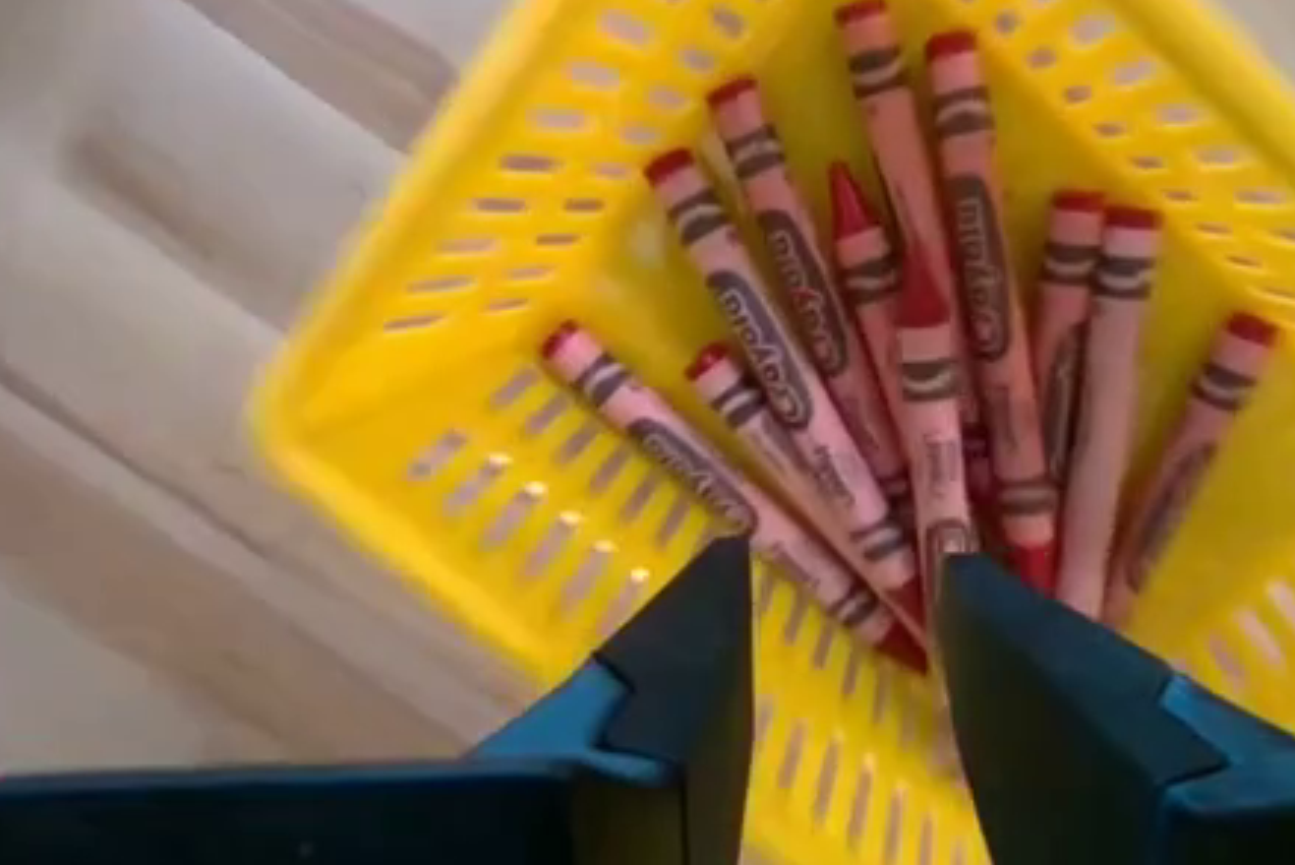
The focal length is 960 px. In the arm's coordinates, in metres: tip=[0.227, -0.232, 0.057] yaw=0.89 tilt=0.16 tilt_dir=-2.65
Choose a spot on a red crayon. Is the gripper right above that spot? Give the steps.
Red crayon: at (824, 323)
Spot straight below the gripper: (892, 446)
Gap right in the picture ≈ -0.011 m
Gap up in the picture ≈ 0.020 m
Picture right, in the arm's axes = (cos(yaw), sin(yaw)) = (cos(0.89), sin(0.89)) = (0.629, 0.777)
Picture up, in the arm's axes = (-sin(yaw), cos(yaw)) = (-0.777, 0.629)
Move = gap right × picture right + gap up × picture up = -0.011 × (0.629, 0.777) + 0.020 × (-0.777, 0.629) = (-0.022, 0.004) m
Goal = tip + move = (0.227, -0.232) + (-0.022, 0.004) = (0.205, -0.228) m
Length of the move = √((-0.022)² + 0.004²) = 0.022 m
Lined up (within 0.02 m)? 0.022 ≥ 0.02, so no
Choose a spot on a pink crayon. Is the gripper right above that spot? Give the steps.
Pink crayon: at (1243, 349)
Spot straight below the gripper: (892, 446)
Gap right in the picture ≈ 0.054 m
Gap up in the picture ≈ 0.018 m
Picture right, in the arm's axes = (cos(yaw), sin(yaw)) = (cos(0.89), sin(0.89)) = (0.629, 0.777)
Picture up, in the arm's axes = (-sin(yaw), cos(yaw)) = (-0.777, 0.629)
Move = gap right × picture right + gap up × picture up = 0.054 × (0.629, 0.777) + 0.018 × (-0.777, 0.629) = (0.020, 0.053) m
Goal = tip + move = (0.227, -0.232) + (0.020, 0.053) = (0.247, -0.179) m
Length of the move = √(0.020² + 0.053²) = 0.057 m
Lined up (within 0.02 m)? 0.057 ≥ 0.02, so no
